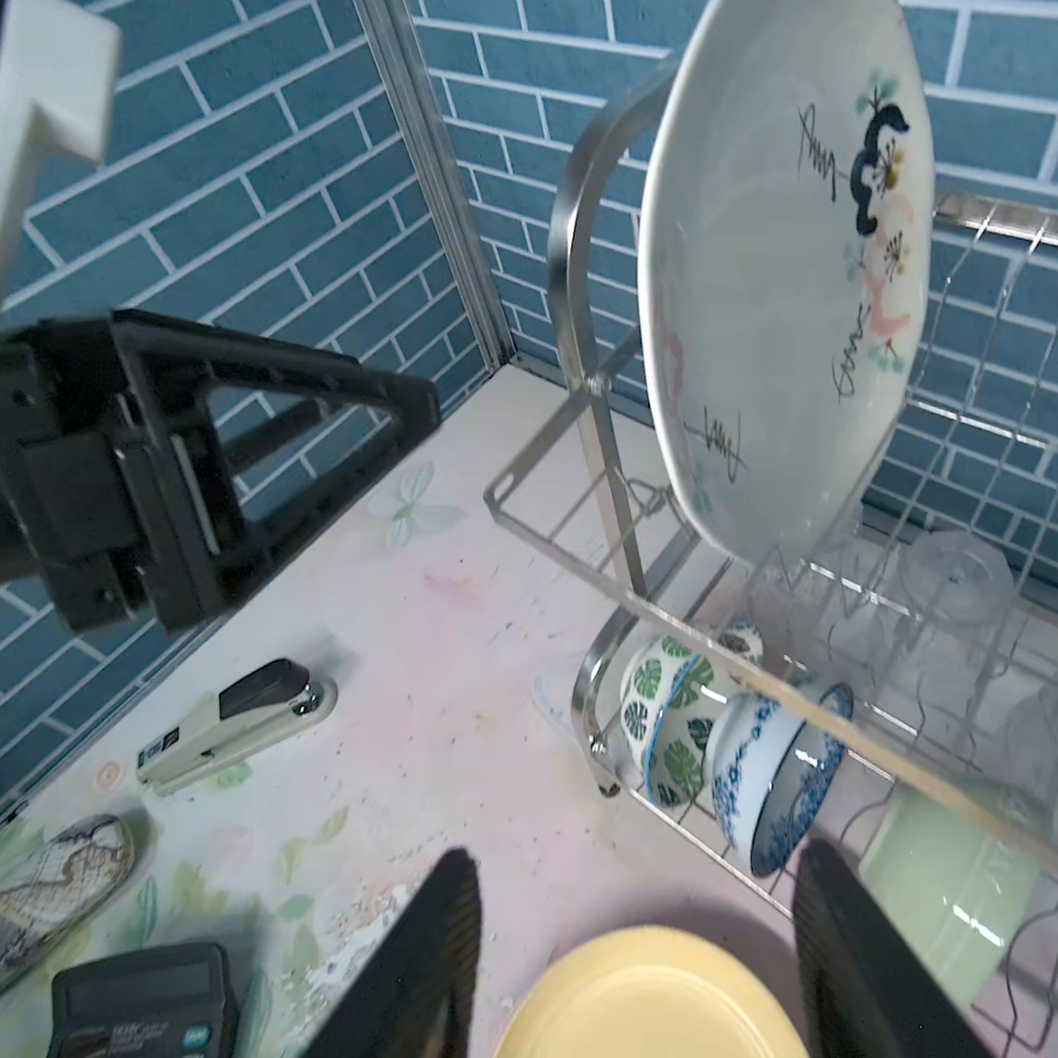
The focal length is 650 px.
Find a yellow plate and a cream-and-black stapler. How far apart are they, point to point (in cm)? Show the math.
Yellow plate: pixel (645, 991), depth ≈ 40.1 cm
Cream-and-black stapler: pixel (277, 700), depth ≈ 53.5 cm
Difference in the image plane ≈ 32.3 cm
Depth difference = 53.5 - 40.1 = 13.4 cm
Straight-line distance = √(difference in the image plane² + depth difference²) = √(32.3² + 13.4²) = 35.0 cm
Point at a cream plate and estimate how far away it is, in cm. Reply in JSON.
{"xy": [788, 196], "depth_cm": 23.7}
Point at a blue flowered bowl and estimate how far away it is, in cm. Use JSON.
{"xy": [775, 757], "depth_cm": 35.4}
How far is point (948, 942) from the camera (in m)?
0.32
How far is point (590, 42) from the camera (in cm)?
50.3
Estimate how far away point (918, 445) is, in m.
0.56
